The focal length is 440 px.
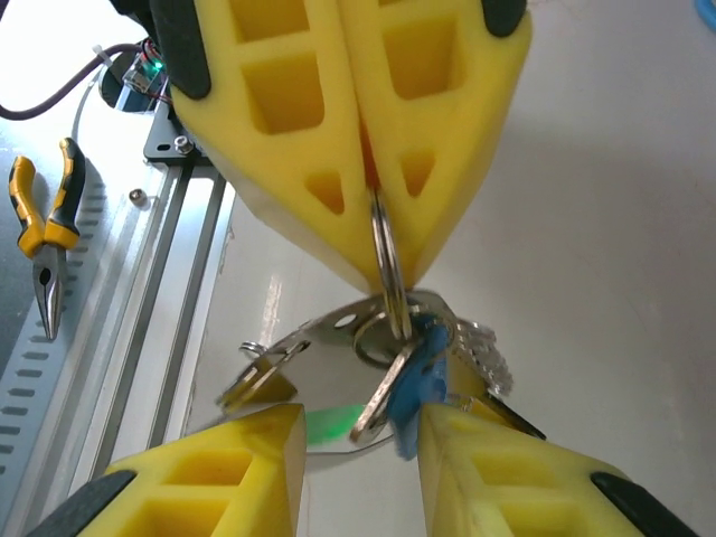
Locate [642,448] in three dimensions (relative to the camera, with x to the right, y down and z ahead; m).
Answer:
(0.142, 0.089, 0.216)

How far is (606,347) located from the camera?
238 millimetres

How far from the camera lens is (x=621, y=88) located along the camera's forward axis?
308mm

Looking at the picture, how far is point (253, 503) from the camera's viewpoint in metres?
0.057

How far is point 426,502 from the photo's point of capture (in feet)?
0.278

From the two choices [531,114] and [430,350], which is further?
[531,114]

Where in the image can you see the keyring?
(371, 337)

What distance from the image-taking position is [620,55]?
12.63 inches

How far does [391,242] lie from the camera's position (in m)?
0.060

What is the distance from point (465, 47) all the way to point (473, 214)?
229mm

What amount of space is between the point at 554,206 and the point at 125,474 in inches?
10.84

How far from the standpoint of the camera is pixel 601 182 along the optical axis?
0.917 feet

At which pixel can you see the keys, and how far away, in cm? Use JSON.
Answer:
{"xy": [424, 375], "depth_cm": 8.9}

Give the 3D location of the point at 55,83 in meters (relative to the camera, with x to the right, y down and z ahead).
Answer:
(-0.268, -0.165, 0.389)

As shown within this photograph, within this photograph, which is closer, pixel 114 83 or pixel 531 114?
pixel 531 114

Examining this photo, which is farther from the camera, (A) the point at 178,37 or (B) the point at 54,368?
(B) the point at 54,368

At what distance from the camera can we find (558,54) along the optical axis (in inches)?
12.96

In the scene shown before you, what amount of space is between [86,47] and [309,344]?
1.509 ft

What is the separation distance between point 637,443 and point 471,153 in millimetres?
224
